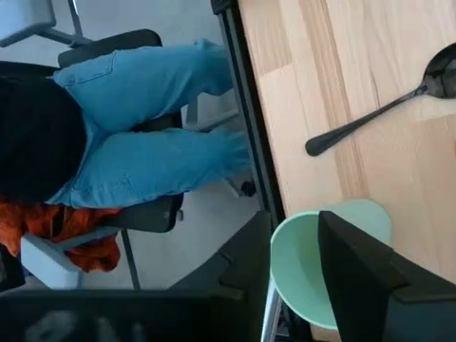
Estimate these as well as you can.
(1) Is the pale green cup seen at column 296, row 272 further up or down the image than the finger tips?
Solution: down
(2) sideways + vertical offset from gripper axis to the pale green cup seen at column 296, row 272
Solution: right by 12 millimetres, then down by 98 millimetres
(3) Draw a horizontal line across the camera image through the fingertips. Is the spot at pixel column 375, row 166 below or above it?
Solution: above
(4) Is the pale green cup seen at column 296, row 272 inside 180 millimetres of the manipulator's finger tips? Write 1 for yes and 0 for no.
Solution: 1
